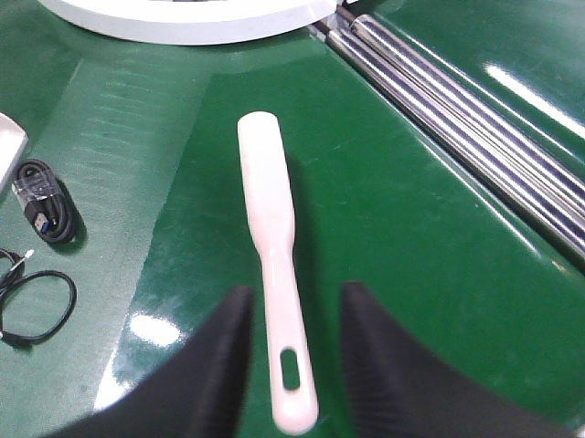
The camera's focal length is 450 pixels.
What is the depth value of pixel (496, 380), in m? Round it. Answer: 0.34 m
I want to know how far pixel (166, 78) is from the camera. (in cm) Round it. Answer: 53 cm
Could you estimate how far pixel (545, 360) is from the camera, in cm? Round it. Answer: 35 cm
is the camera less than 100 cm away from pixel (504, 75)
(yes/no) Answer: yes
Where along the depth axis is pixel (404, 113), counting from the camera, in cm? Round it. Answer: 51 cm
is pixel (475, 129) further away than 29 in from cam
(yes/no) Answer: no
